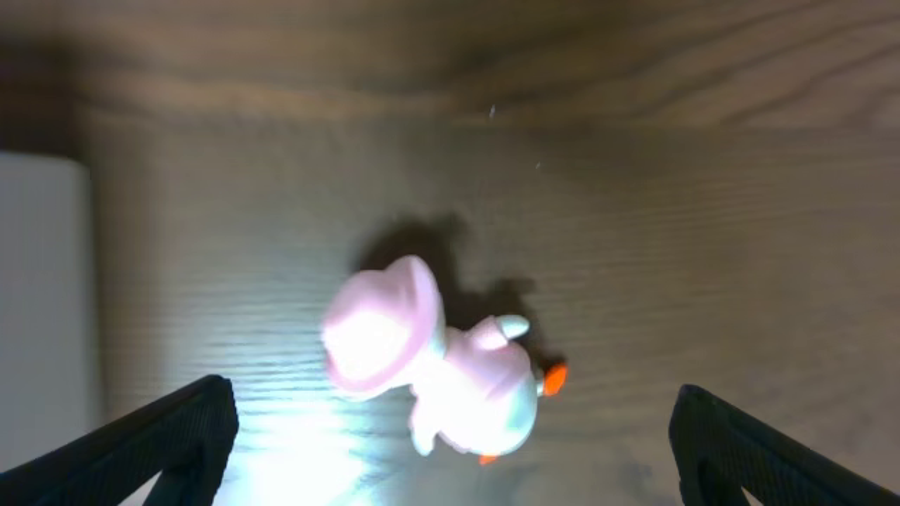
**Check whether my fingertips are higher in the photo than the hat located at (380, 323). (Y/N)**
N.

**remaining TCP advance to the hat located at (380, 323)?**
Approx. 8.1 cm.

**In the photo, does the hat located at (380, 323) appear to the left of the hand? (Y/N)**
Y.

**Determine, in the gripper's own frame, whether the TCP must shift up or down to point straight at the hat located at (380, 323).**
Down.

